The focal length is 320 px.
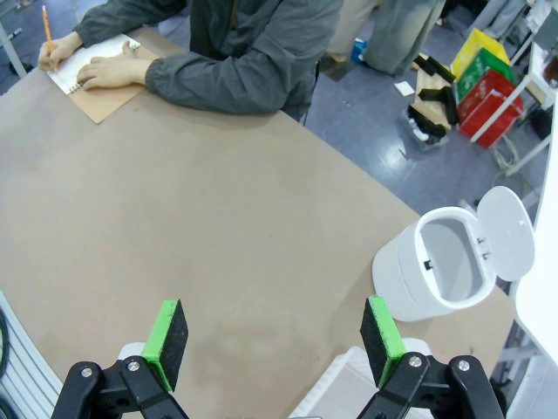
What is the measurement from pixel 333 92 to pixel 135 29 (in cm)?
140.6

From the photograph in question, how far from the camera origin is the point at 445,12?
2.56 metres

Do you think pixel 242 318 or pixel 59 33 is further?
pixel 59 33

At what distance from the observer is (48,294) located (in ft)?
1.28

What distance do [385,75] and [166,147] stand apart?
1.96m

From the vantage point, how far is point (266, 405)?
1.251ft

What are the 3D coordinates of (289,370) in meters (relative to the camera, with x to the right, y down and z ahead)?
(0.013, 0.210, 0.404)

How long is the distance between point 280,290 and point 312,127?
55.01 inches

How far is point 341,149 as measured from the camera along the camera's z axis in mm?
1661

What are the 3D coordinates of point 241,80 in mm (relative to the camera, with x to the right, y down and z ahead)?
(-65, -233, 500)

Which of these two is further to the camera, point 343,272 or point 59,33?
point 59,33

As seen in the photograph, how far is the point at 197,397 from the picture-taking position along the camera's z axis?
0.37m

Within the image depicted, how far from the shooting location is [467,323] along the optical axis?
0.46m

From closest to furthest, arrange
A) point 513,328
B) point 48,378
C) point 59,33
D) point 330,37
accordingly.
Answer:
point 48,378 < point 330,37 < point 513,328 < point 59,33

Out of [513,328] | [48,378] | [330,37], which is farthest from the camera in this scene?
[513,328]

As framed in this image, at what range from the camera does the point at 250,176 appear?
513 mm

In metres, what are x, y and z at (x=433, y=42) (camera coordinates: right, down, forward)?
(1.406, -1.603, 2.329)

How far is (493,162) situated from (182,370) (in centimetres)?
225.9

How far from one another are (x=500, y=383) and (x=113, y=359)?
70.70 inches

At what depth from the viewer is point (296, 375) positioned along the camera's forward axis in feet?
1.32

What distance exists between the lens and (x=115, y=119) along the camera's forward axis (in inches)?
20.72

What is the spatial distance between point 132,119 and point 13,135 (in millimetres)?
296

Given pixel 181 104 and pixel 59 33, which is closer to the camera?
pixel 181 104
